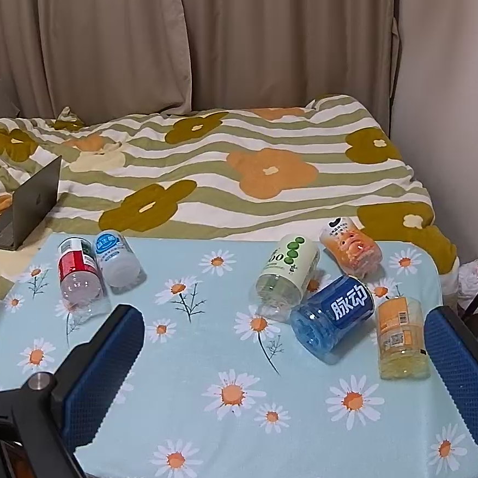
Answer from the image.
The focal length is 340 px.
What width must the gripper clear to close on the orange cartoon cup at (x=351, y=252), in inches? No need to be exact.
2

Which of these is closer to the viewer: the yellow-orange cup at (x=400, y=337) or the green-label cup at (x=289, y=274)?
yellow-orange cup

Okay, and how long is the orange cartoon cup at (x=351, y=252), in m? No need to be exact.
0.10

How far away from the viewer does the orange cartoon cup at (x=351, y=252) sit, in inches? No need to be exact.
18

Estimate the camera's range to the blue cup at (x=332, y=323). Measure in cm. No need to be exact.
35

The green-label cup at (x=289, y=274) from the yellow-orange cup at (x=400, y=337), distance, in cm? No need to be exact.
15

